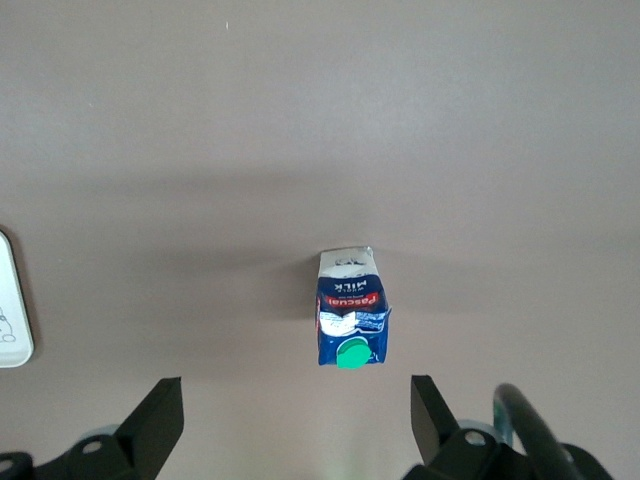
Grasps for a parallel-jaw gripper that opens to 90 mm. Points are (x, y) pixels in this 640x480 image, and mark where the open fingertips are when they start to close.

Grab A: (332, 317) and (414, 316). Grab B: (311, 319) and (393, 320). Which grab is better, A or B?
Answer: B

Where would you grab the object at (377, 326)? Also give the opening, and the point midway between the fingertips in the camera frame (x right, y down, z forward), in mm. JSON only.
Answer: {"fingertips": [[309, 324], [395, 327]], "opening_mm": 88, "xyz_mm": [30, 85, 390]}

